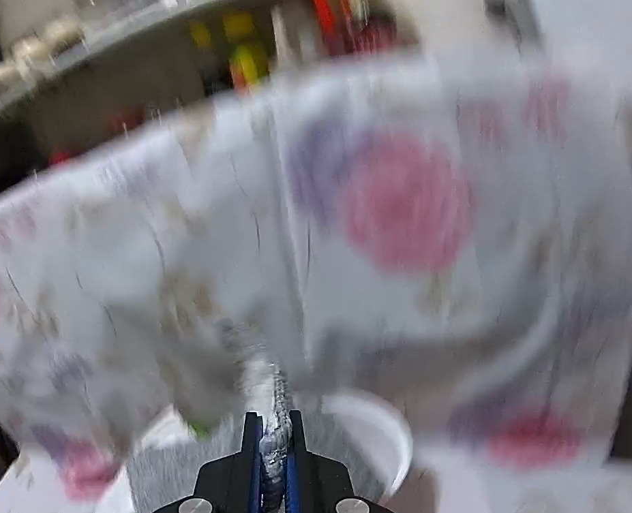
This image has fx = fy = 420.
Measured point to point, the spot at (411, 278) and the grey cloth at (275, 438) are twenty-four centimetres apart.
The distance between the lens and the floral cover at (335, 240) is thirty-four centimetres.
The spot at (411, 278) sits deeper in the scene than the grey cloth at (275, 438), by twenty-two centimetres.
